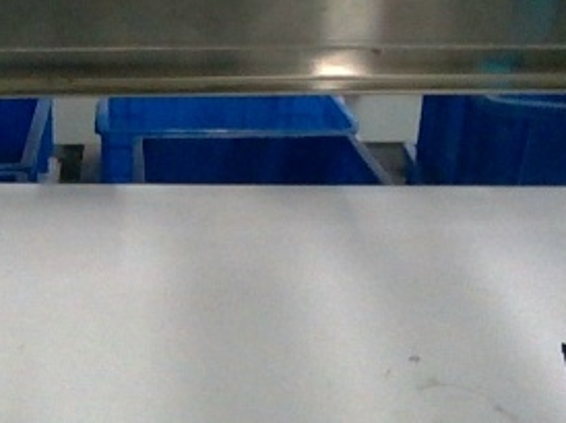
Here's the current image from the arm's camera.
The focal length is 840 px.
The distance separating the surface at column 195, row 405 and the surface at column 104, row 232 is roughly 0.161 m.
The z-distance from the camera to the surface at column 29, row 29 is 0.501 m.
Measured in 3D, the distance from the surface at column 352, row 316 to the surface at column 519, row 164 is 0.466 m.
